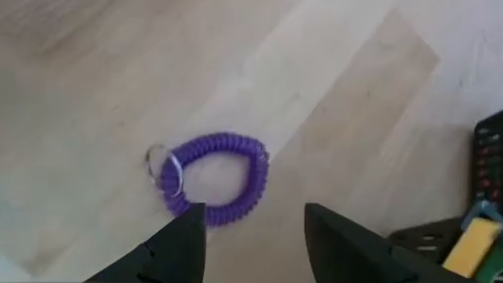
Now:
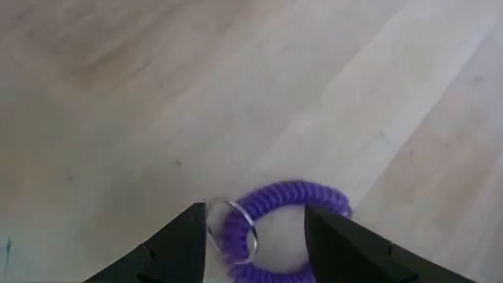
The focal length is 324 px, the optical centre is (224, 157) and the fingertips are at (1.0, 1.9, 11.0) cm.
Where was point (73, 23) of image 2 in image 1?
[31, 16]
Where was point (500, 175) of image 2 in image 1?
[407, 124]
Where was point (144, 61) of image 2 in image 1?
[90, 44]
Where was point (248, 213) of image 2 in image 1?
[181, 159]
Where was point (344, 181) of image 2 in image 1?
[264, 133]
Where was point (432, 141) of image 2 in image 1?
[345, 97]
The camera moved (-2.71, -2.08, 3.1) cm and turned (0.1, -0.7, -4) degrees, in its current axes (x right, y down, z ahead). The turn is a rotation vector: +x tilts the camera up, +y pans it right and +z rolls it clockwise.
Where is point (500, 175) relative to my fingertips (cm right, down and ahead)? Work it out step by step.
Same point in image 1: (407, 124)
Lens distortion: small
Corrected for the turn = (407, 124) rotated by (-0.1, 0.7, 4) degrees = (414, 137)
Disparity in x = 414 − 500 = -86 px
Pixels from centre = 414 − 224 = 190 px
Depth = (focal length × move right − pixels from centre × move ahead) / disparity = (324 × (-2.71) − 190 × 3.1) / (-86) = (-878.04 − 589) / (-86) = -1467.04 / (-86) = 17.1 cm
Right of the camera ≈ 14.8 cm
Down from the camera ≈ 1.0 cm
From the fingertips = (right, down, depth) − fingertips = (14.8, 1.0, 17.1) − (1.0, 1.9, 11.0) = (13.8, -0.9, 6.1) cm
Between the fingers? no
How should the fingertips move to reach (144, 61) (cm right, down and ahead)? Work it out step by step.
Same point in image 1: (90, 44)
Lens distortion: small
Corrected for the turn = (90, 44) rotated by (-0.1, 0.7, 4) degrees = (103, 36)
Disparity in x = 103 − 144 = -41 px
Pixels from centre = 103 − 224 = -121 px
Depth = (focal length × move right − pixels from centre × move ahead) / disparity = (324 × (-2.71) − (-121) × 3.1) / (-41) = (-878.04 − (-375.1)) / (-41) = -502.94 / (-41) = 12.3 cm
Right of the camera = (x − centre x) × depth / focal length = (144 − 224) × 12.3 / 324 = -3.0 cm
Down from the camera = (y − centre y) × depth / focal length = (61 − 157) × 12.3 / 324 = -3.6 cm
From the fingertips = (right, down, depth) − fingertips = (-3.0, -3.6, 12.3) − (1.0, 1.9, 11.0) = (-4.0, -5.5, 1.3) cm
Between the fingers? no
